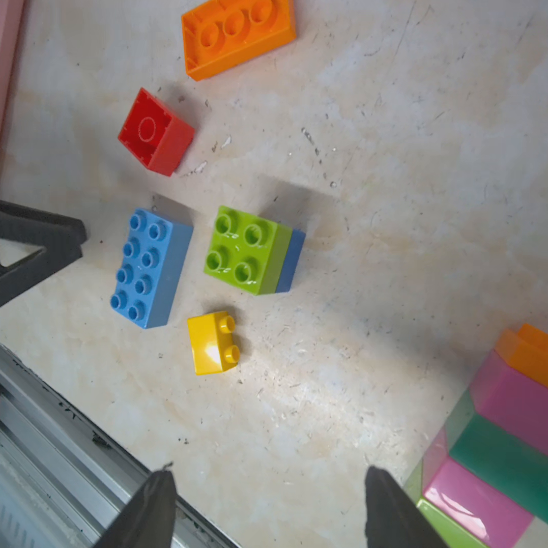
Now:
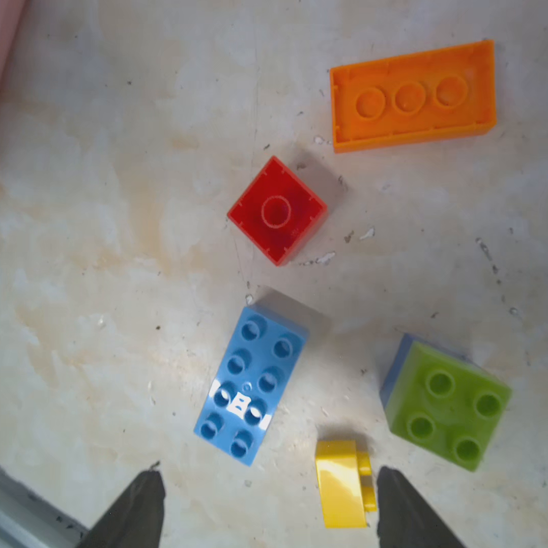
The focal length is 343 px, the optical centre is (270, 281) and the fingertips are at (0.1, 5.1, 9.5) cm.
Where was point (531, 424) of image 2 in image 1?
[354, 281]
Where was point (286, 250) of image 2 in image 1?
[152, 156]
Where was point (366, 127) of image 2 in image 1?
[207, 54]
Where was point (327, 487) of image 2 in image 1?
[195, 342]
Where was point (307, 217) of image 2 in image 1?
[163, 128]
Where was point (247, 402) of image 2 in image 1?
[139, 277]
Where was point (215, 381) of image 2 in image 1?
[121, 265]
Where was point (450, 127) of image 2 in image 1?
[261, 38]
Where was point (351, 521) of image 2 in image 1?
[212, 367]
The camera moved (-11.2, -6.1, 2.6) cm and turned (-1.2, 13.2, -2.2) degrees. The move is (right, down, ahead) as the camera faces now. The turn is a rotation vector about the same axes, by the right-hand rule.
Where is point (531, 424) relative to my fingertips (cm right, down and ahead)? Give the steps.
Match in image 1: (354, 281)
Lens distortion: small
Corrected for the turn = (354, 281) rotated by (1.2, -13.2, 2.2) degrees = (273, 276)
Parallax in x = 273 - 531 = -258 px
Pixels from centre = 273 - 270 = 3 px
Depth = (focal length * move right - pixels from centre * move ahead) / parallax = (343 * (-11.2) - 3 * 2.6) / (-258) = (-3841.6 - 7.8) / (-258) = -3849.4 / (-258) = 14.9 cm
Right of the camera ≈ 11.4 cm
Down from the camera ≈ 5.8 cm
From the fingertips = (right, down, depth) - fingertips = (11.4, 5.8, 14.9) - (0.1, 5.1, 9.5) = (11.3, 0.7, 5.4) cm
If I closed now, would that point be between the fingertips? no
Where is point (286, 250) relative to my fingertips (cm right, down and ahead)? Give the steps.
Match in image 1: (152, 156)
Lens distortion: small
Corrected for the turn = (152, 156) rotated by (1.2, -13.2, 2.2) degrees = (59, 126)
Parallax in x = 59 - 286 = -227 px
Pixels from centre = 59 - 270 = -211 px
Depth = (focal length * move right - pixels from centre * move ahead) / parallax = (343 * (-11.2) - (-211) * 2.6) / (-227) = (-3841.6 - (-548.6)) / (-227) = -3293 / (-227) = 14.5 cm
Right of the camera = (x - centre x) * depth / focal length = (286 - 270) * 14.5 / 343 = 0.7 cm
Down from the camera = (y - centre y) * depth / focal length = (250 - 281) * 14.5 / 343 = -1.3 cm
From the fingertips = (right, down, depth) - fingertips = (0.7, -1.3, 14.5) - (0.1, 5.1, 9.5) = (0.6, -6.4, 5.0) cm
If I closed now, would that point be between the fingertips? no
